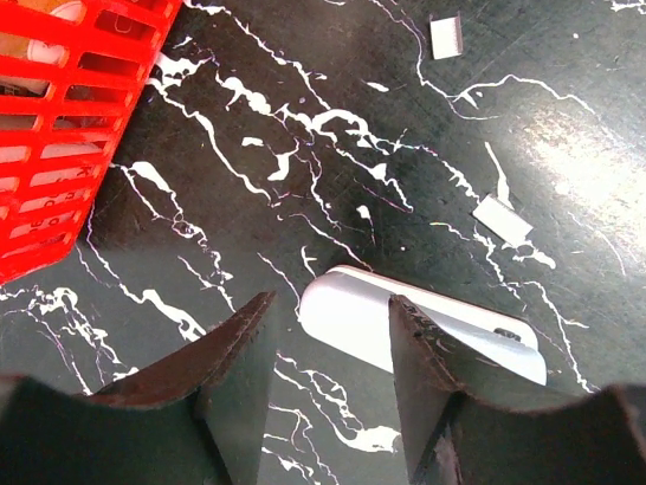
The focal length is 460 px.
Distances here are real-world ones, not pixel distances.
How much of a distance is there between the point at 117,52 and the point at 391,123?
0.413 ft

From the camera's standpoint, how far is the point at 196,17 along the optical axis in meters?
0.236

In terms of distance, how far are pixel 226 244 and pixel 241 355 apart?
159 mm

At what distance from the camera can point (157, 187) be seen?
25.8 centimetres

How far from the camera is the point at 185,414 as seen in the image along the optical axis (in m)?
0.063

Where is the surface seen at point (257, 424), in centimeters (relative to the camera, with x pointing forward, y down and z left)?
(11.9, 4.7, 1.7)

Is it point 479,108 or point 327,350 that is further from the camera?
point 327,350

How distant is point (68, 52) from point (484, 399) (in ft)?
0.634

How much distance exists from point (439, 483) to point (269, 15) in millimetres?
216

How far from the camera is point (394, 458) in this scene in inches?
9.60

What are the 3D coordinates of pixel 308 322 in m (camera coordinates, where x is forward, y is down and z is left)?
(0.204, 0.035, 0.006)

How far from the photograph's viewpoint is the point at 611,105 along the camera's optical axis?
0.622ft

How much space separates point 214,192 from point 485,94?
0.144m

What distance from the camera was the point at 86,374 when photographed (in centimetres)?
29.5

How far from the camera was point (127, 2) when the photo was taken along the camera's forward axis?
0.191m

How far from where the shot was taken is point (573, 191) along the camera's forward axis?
0.653 ft

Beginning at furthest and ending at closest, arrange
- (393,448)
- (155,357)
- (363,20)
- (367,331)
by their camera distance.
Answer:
(155,357) → (393,448) → (363,20) → (367,331)

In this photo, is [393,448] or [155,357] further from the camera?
[155,357]

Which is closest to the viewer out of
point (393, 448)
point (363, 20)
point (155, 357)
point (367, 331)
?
point (367, 331)

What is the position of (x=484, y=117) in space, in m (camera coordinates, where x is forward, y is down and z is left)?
(0.205, -0.056, -0.073)

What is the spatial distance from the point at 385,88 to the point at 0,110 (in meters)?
0.155

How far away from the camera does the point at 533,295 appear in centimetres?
21.1

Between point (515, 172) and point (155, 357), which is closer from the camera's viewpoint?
point (515, 172)
